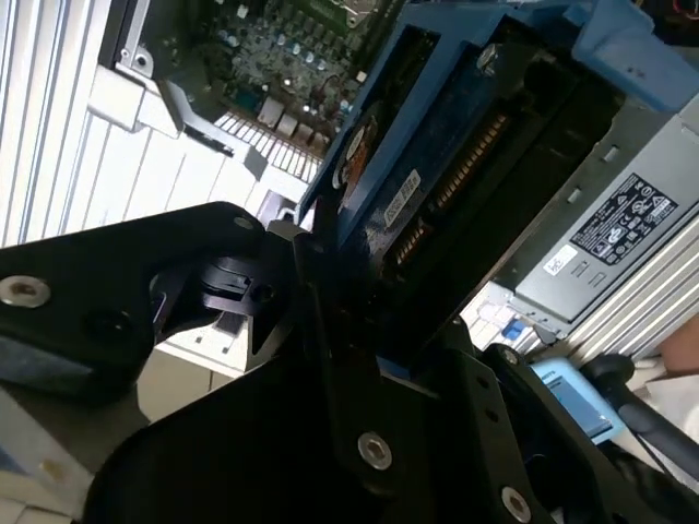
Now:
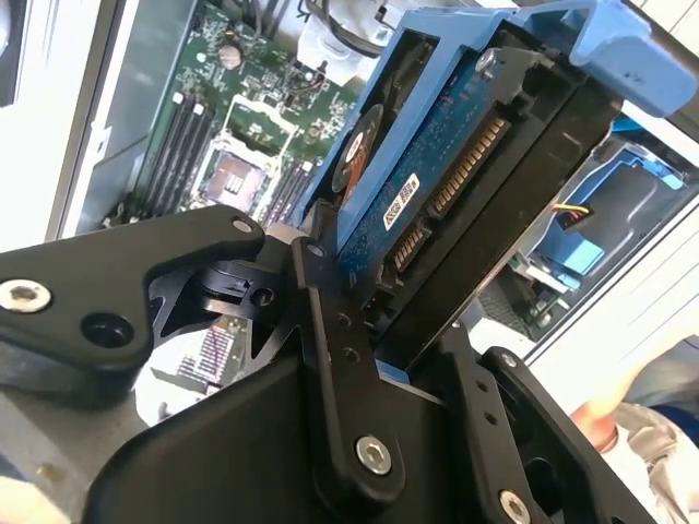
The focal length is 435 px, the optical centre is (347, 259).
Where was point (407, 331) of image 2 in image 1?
moved
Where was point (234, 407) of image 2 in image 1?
on the gripper
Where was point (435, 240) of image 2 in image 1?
moved
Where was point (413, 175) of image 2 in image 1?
moved
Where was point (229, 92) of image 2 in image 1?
out of view
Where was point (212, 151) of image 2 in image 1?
out of view
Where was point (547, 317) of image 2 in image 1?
out of view
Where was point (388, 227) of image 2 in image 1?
moved
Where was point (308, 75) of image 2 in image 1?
out of view
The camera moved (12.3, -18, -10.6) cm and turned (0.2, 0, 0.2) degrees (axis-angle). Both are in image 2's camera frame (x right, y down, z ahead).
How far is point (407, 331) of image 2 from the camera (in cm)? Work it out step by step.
Same point in image 1: it moved, so can't triangulate
Estimated depth ~ 10.9 cm
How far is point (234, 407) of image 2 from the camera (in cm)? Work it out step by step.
Same point in image 1: it moves with the camera, so can't triangulate
Estimated depth ~ 7.0 cm
